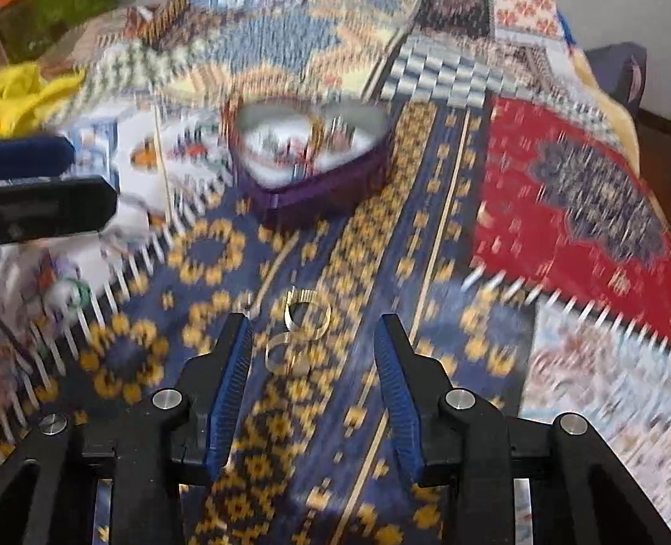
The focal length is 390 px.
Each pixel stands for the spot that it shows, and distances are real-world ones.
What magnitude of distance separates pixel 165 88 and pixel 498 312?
30.0 cm

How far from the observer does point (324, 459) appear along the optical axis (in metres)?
0.132

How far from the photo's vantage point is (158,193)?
0.208 meters

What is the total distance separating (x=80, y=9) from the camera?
1.072m

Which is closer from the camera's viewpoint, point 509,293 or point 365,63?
point 509,293

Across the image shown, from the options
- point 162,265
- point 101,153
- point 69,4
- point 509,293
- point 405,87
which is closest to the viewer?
point 509,293

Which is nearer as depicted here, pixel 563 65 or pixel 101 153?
pixel 101 153

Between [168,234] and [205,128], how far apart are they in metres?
0.095

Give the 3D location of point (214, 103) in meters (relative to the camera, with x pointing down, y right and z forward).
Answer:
(-0.128, -0.092, 0.266)

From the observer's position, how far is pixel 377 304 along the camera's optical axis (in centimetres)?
17.2

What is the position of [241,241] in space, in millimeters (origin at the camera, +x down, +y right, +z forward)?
(-16, -50, 201)

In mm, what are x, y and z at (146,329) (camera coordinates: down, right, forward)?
(28, -86, 164)

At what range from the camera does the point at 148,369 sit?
15.1 centimetres

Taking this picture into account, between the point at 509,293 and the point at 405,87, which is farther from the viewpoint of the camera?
the point at 405,87

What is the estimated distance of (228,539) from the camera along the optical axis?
0.358 ft

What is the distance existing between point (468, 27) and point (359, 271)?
0.553 meters

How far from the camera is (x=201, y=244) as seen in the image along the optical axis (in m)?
0.199

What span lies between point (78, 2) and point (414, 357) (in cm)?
182.2

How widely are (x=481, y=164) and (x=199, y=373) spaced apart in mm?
210

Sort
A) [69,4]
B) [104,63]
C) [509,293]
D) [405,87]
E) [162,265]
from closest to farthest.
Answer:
1. [509,293]
2. [162,265]
3. [405,87]
4. [104,63]
5. [69,4]

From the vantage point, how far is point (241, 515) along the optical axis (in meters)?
0.116

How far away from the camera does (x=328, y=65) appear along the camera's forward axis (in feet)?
0.973

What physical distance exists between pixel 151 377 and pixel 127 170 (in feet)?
0.461
